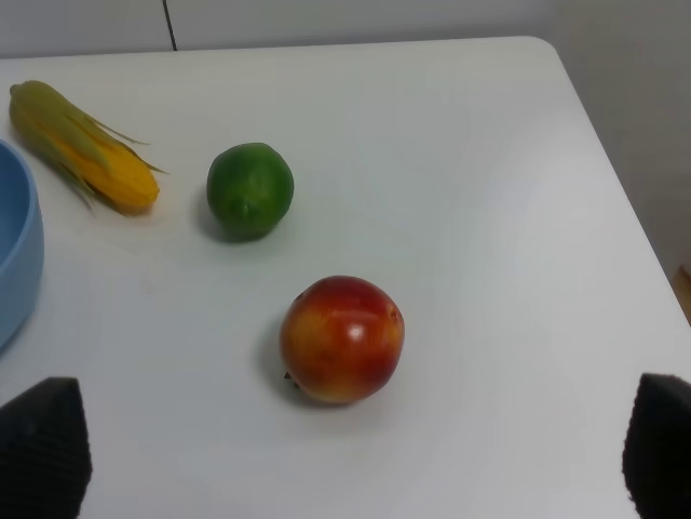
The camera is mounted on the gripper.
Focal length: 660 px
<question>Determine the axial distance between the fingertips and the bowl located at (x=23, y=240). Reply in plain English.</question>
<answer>The forward offset of the bowl from the gripper's fingertips along the tool axis is 10.7in.</answer>
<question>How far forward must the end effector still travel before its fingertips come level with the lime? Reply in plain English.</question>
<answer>Along where the gripper points, the separation between its tips and the lime is 14.3in.</answer>
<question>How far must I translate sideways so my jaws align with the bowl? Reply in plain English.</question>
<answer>The off-center distance of the bowl from the gripper centerline is 7.3in left.</answer>
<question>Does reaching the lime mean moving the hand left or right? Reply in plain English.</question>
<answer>The side of the gripper that the lime is on is the left.</answer>
